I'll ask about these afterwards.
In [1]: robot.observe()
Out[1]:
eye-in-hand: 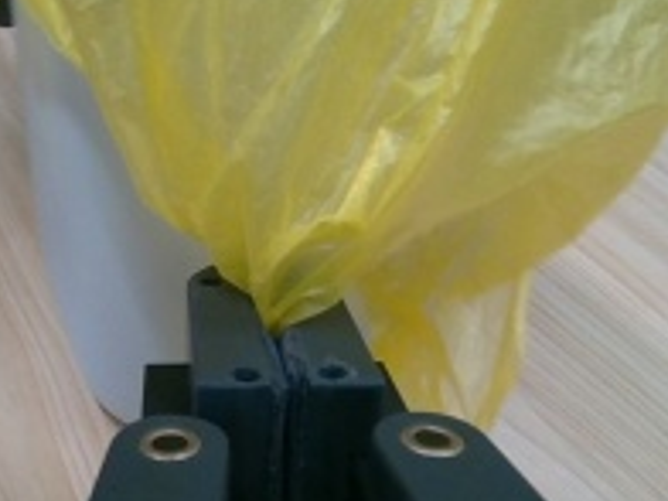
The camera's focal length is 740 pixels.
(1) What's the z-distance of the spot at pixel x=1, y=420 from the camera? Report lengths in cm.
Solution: 17.9
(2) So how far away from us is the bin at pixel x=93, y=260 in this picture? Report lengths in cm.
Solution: 15.4
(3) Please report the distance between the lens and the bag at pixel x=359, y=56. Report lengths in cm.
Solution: 8.8
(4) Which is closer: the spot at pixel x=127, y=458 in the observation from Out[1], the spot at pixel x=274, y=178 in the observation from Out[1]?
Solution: spot at pixel x=127, y=458 in the observation from Out[1]
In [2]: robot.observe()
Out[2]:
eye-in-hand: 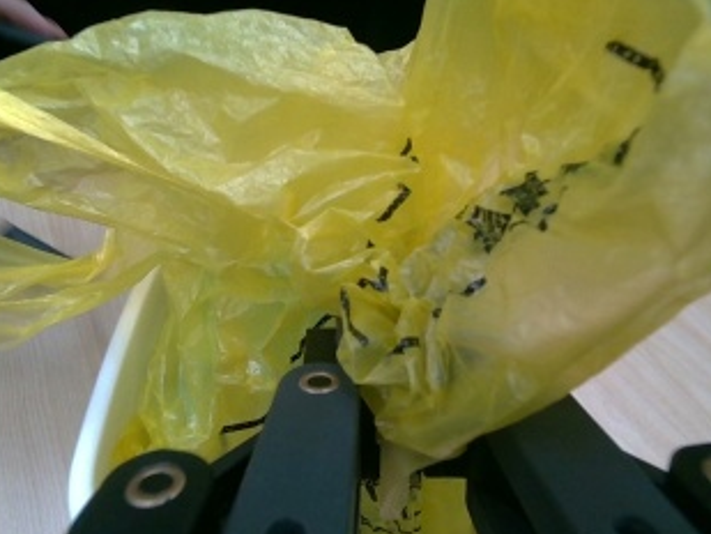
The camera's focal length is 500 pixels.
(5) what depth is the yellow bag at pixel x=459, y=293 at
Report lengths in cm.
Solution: 6.9
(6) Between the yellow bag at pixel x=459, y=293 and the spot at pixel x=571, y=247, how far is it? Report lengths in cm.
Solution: 1.6
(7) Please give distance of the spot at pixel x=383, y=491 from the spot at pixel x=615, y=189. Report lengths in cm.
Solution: 5.6
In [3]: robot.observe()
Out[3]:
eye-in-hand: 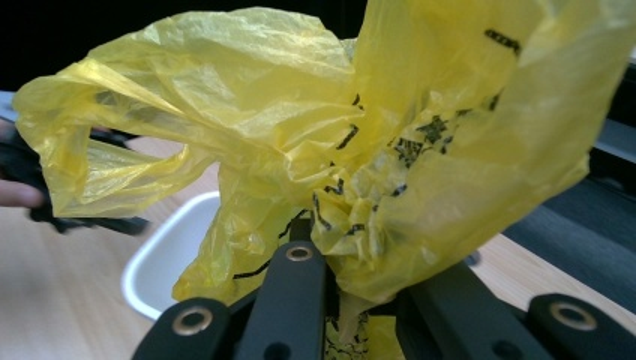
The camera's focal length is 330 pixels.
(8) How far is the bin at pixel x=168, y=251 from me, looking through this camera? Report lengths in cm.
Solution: 42.6
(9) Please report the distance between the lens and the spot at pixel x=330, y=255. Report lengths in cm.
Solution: 7.7
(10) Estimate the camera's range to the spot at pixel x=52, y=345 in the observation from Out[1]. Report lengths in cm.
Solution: 20.1
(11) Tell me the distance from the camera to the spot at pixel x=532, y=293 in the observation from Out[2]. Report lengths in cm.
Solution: 6.1
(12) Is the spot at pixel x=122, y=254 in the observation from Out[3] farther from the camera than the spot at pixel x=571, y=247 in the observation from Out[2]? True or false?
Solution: True
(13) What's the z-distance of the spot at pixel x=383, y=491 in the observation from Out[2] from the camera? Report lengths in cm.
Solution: 8.0
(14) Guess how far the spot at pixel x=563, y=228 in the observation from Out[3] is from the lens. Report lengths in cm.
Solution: 148.5
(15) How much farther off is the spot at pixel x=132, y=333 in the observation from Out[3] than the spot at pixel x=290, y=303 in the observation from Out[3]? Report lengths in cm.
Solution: 28.3
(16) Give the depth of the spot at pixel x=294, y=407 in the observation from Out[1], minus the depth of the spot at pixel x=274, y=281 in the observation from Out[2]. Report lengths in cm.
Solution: -3.8
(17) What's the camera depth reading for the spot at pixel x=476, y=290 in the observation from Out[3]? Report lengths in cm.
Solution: 6.3
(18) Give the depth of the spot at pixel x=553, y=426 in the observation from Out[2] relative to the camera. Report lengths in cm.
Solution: 6.6
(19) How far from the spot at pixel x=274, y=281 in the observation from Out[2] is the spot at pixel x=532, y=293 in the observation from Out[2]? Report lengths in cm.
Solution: 7.1
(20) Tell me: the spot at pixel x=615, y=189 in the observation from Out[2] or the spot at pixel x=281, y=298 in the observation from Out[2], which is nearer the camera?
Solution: spot at pixel x=615, y=189 in the observation from Out[2]
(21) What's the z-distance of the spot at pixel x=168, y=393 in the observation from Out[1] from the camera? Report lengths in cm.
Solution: 8.6
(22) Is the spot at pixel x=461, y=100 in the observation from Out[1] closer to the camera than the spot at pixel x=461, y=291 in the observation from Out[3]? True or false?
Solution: False
